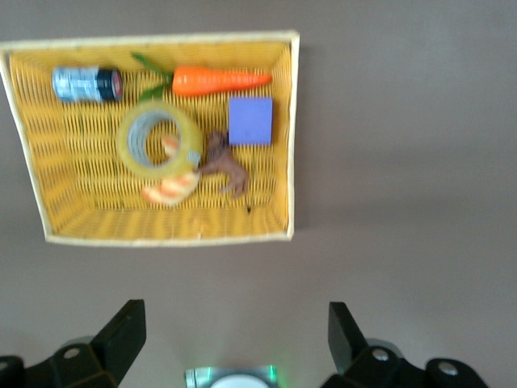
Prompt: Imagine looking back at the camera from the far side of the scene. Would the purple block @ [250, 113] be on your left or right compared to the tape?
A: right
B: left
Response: B

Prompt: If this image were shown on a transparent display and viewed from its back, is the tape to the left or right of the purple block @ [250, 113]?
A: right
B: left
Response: A

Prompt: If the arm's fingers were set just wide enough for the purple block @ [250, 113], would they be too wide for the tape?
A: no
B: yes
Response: A

